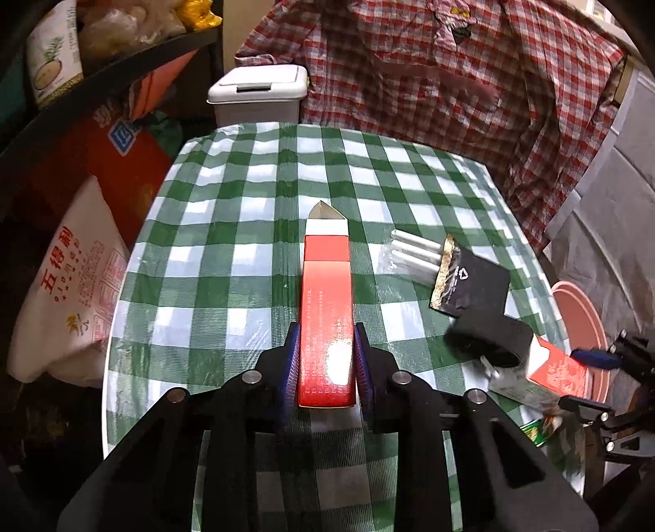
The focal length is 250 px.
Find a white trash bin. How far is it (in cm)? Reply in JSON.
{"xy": [267, 93], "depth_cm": 36.5}
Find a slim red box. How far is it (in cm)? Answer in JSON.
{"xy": [326, 379], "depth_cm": 10.2}
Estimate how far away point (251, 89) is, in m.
0.362
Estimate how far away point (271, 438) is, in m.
0.127
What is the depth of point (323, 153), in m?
0.288
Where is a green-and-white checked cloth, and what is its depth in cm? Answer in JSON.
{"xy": [210, 294], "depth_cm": 17.4}
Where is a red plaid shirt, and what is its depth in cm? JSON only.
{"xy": [508, 85], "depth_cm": 34.0}
